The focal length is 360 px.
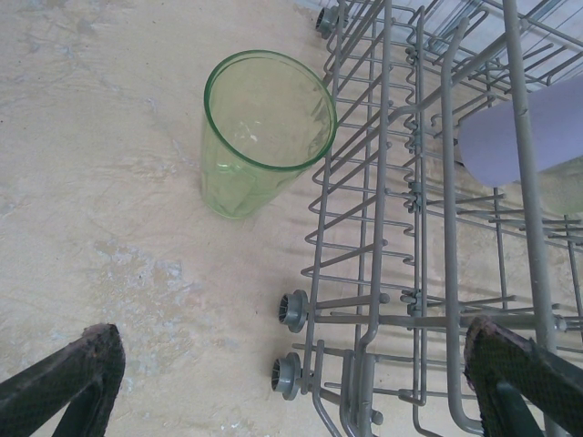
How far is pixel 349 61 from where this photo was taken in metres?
0.425

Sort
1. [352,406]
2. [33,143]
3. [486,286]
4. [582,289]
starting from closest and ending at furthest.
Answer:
1. [352,406]
2. [33,143]
3. [486,286]
4. [582,289]

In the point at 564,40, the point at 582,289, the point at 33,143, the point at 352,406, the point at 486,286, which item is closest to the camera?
the point at 352,406

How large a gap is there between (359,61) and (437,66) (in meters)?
0.138

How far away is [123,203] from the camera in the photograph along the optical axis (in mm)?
304

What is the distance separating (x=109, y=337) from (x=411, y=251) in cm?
34.3

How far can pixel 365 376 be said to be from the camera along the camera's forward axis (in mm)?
166

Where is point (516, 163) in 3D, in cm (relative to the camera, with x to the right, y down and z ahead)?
(22.3, -5.1, 34.3)

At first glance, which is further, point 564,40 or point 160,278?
point 564,40

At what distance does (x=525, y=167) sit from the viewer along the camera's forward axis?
122 millimetres

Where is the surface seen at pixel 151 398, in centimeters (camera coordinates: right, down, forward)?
(-10.4, 13.9, 26.9)

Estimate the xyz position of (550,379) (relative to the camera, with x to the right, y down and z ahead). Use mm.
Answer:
(49, 30, 65)

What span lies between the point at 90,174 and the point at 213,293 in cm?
14.7

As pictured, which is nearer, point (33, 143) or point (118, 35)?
point (33, 143)

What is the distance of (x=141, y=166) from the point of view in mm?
318

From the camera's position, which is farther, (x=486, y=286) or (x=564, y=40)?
(x=564, y=40)

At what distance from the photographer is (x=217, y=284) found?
1.014 feet

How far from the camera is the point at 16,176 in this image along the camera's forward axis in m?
0.284

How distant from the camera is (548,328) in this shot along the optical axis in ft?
0.349

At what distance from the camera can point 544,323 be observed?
107mm

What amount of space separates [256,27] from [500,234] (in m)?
0.372

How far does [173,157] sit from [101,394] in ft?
0.886

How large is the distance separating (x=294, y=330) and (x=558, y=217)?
0.403m
